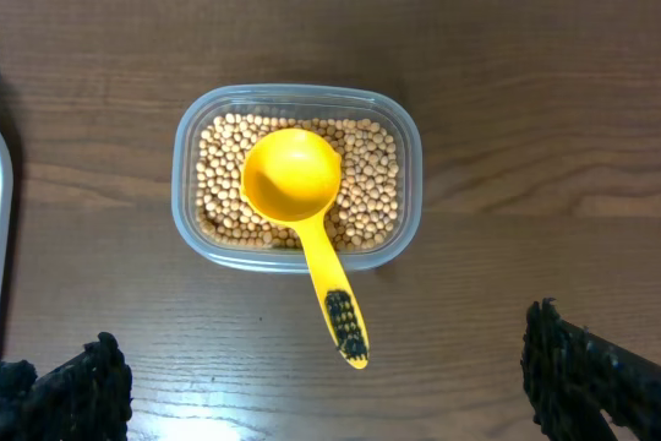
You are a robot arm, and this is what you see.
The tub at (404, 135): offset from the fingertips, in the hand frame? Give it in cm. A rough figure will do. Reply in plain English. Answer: Looks like 6 cm to the right, 1 cm up and 19 cm forward.
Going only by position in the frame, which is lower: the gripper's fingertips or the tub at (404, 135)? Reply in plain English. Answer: In the frame, the gripper's fingertips appear lower than the tub at (404, 135).
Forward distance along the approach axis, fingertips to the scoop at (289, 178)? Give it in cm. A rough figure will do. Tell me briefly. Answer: The scoop at (289, 178) is 18 cm ahead.
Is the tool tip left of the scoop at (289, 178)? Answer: No
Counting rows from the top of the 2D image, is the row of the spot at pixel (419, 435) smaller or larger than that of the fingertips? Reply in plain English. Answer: The row number is larger for the spot at pixel (419, 435).
